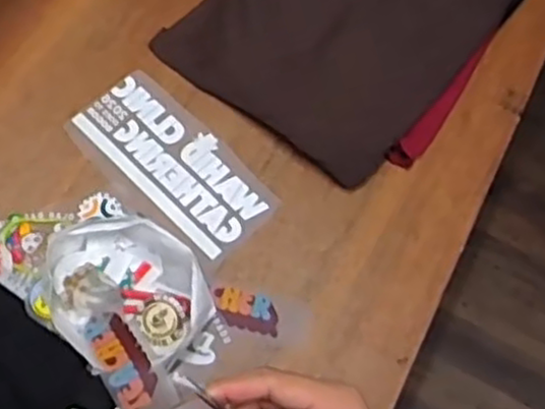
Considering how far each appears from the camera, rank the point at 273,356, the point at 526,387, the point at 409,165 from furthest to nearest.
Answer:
1. the point at 526,387
2. the point at 409,165
3. the point at 273,356

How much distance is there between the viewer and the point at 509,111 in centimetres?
98.3

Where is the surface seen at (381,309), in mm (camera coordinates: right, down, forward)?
(131, 126, 865)

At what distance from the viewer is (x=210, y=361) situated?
82.5 cm

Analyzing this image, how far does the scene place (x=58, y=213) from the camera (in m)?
0.890

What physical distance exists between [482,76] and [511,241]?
898mm

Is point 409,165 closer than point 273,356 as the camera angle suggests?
No

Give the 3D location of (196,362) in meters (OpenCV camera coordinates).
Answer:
(-0.087, 0.182, 0.822)

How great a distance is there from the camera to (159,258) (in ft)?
2.808

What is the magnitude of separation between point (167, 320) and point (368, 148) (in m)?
0.344

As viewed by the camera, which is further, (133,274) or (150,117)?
(150,117)

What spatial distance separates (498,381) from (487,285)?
22.7 cm

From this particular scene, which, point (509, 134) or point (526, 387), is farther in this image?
point (526, 387)

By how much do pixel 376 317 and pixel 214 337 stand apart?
19.6 centimetres

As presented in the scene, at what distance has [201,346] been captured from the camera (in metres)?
0.835

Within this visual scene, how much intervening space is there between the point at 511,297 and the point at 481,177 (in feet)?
2.892

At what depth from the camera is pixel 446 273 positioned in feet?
2.943

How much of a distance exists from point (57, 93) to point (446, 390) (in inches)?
43.38

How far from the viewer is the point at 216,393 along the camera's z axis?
35.6cm

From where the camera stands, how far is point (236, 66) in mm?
964

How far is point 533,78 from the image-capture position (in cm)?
99.7

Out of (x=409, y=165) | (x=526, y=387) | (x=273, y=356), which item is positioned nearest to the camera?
(x=273, y=356)

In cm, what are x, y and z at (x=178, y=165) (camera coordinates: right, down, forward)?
(-12.2, -5.1, 92.7)
